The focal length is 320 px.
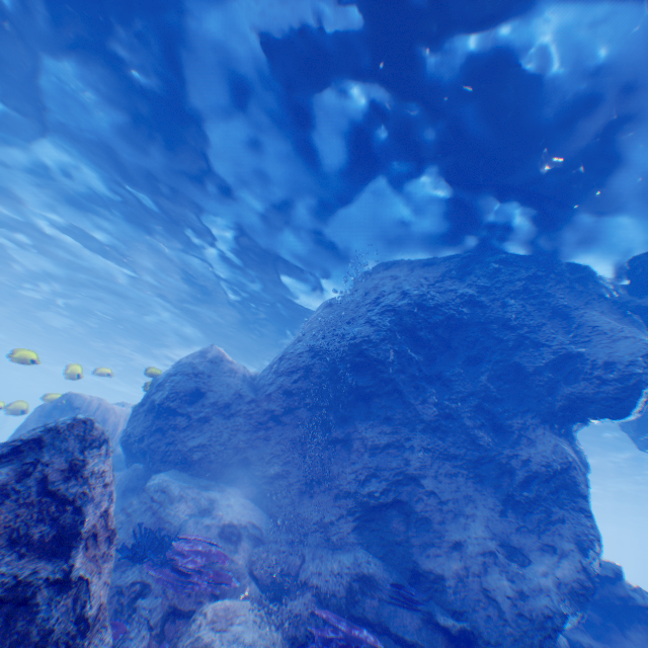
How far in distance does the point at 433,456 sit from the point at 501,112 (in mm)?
7941

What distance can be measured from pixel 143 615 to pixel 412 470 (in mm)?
5767

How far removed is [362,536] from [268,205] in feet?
31.2

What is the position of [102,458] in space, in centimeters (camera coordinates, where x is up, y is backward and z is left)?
(-188, -454, 310)

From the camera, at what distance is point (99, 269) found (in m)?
16.7

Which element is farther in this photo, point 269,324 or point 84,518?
point 269,324

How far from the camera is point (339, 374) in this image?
8984mm

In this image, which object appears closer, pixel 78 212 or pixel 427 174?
pixel 427 174

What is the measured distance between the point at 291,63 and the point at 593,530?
38.5 ft

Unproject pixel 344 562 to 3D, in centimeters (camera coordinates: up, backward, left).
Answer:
(-490, -666, -43)

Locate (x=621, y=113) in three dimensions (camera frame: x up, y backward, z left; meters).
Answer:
(4.16, -6.42, -5.89)

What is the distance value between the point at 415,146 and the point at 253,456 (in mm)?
8769

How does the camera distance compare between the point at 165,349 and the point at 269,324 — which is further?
the point at 165,349

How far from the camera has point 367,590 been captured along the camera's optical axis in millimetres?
6391

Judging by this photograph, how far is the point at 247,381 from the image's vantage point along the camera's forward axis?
9734mm

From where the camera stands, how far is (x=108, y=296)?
757 inches

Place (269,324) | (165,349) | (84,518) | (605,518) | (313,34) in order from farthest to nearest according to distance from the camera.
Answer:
(605,518) > (165,349) > (269,324) > (313,34) > (84,518)

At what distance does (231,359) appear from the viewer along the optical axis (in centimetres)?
1022

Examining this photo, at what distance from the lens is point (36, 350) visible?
118 ft

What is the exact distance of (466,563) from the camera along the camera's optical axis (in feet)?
21.3

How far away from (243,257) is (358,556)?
10.6 metres

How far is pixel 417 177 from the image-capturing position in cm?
852

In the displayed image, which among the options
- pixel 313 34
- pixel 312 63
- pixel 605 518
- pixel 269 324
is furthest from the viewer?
pixel 605 518
